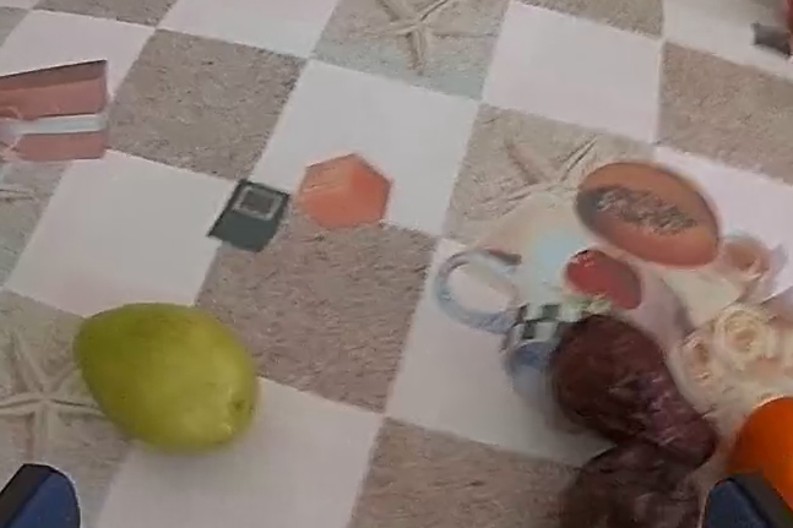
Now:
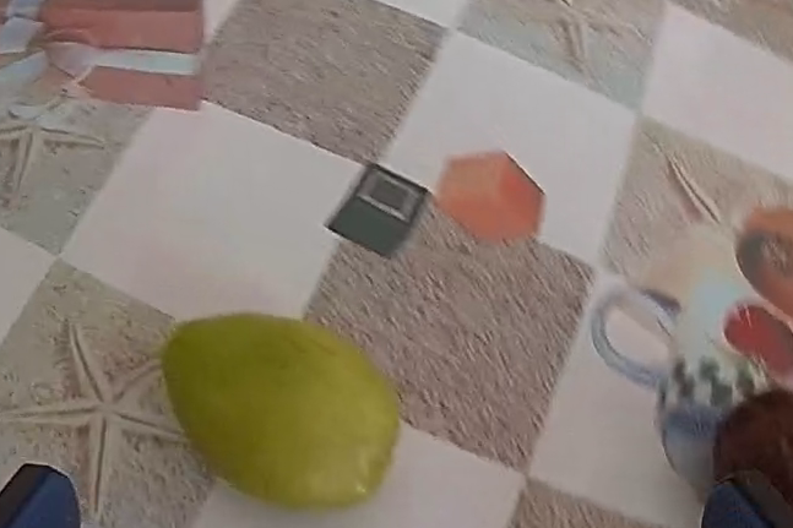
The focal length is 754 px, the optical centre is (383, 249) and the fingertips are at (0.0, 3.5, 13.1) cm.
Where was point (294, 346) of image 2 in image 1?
[164, 322]
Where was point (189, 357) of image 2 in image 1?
[90, 342]
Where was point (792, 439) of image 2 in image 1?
[603, 357]
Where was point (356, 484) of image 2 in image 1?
[221, 423]
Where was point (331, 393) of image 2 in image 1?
[189, 353]
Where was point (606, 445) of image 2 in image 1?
[455, 384]
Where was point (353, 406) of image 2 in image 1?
[207, 360]
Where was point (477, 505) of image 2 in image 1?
[342, 443]
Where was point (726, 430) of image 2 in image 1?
[549, 357]
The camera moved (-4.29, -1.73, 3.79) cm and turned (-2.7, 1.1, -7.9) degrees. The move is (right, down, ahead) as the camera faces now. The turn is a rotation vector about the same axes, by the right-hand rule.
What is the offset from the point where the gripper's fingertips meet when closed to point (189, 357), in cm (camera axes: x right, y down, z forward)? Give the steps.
Same point in image 1: (90, 342)
Lens distortion: too large to triangulate
Depth by eye ≈ 14.4 cm
Right of the camera = (x - centre x) × depth / focal length = (189 - 383) × 14.4 / 754 = -3.7 cm
Down from the camera = (y - centre y) × depth / focal length = (357 - 249) × 14.4 / 754 = 2.1 cm
From the fingertips = (right, down, depth) - fingertips = (-3.7, 2.1, 14.4) - (0.0, 3.5, 13.1) = (-3.7, -1.4, 1.3) cm
Would closing now pinch that exact spot? no
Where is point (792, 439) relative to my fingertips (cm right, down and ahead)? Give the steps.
Same point in image 1: (603, 357)
Lens distortion: too large to triangulate
Depth by eye ≈ 14.6 cm
Right of the camera ≈ 9.1 cm
Down from the camera ≈ 4.2 cm
From the fingertips = (right, down, depth) - fingertips = (9.1, 4.2, 14.6) - (0.0, 3.5, 13.1) = (9.1, 0.7, 1.5) cm
Would closing now pinch that exact spot? no
